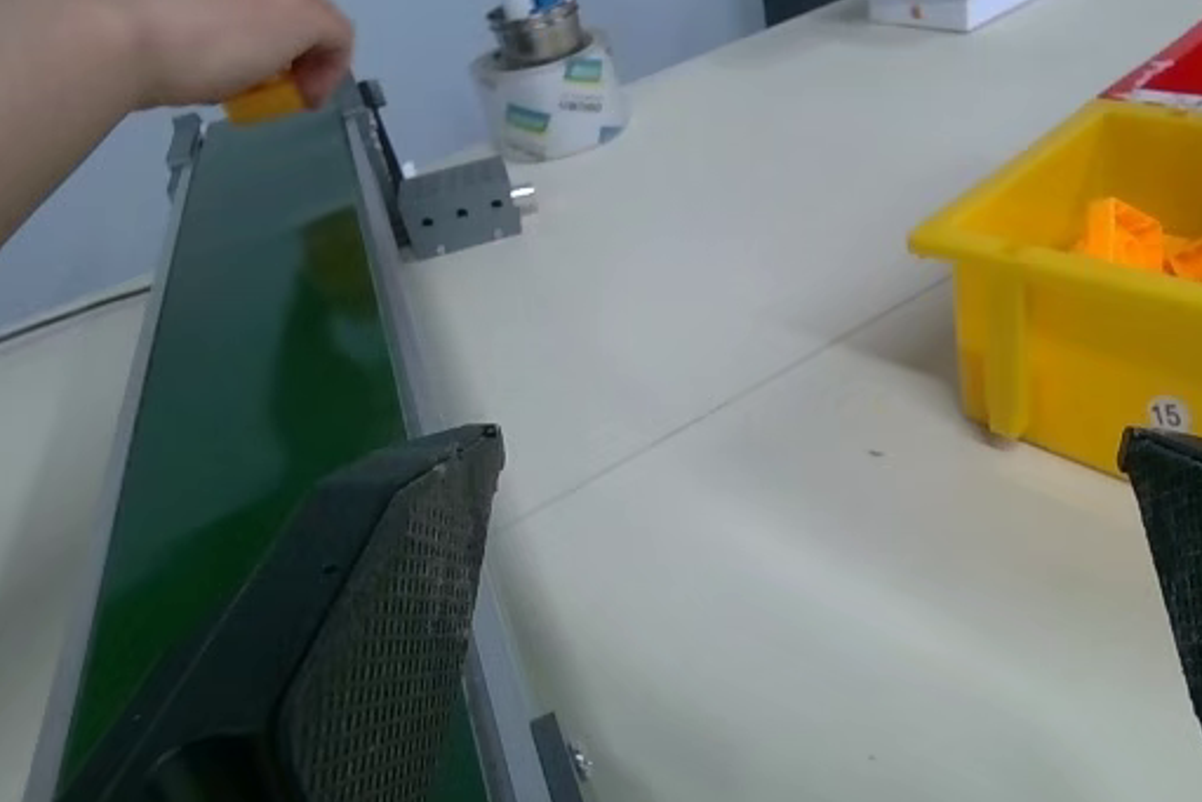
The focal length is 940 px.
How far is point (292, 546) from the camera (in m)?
0.070
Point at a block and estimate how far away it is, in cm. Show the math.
Location: (269, 99)
Endpoints: (230, 120), (298, 89)
Apparent size = √((298 - 230)² + (120 - 89)²) = 75 px
True size ≈ 3.2 cm
Depth = focal length × true size / apparent size = 940 × 3.2 / 75 = 40.1 cm
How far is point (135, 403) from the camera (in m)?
0.287
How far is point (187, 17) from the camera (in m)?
0.323
